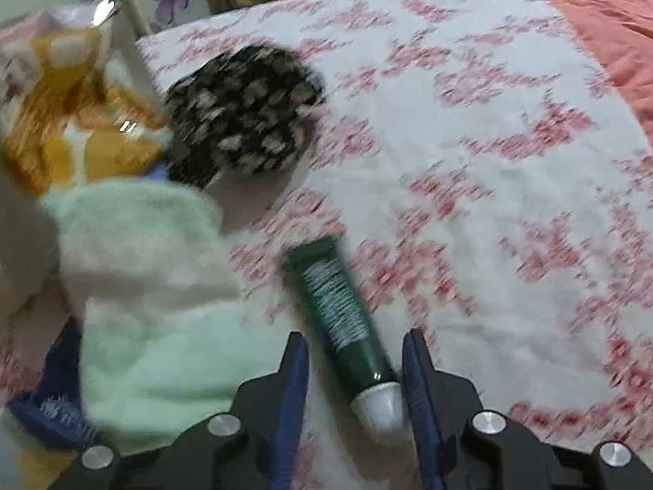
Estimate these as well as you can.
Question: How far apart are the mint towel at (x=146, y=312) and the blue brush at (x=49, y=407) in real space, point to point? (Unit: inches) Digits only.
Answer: 1.9

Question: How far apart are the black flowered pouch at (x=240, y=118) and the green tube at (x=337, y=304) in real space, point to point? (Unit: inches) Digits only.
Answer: 3.7

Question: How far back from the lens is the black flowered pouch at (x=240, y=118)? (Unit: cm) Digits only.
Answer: 17.4

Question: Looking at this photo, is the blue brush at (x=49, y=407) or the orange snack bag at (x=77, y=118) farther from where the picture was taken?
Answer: orange snack bag

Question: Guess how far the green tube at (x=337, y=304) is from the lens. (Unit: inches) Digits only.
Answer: 5.3

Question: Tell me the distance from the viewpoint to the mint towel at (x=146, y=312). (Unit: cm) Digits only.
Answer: 12.0

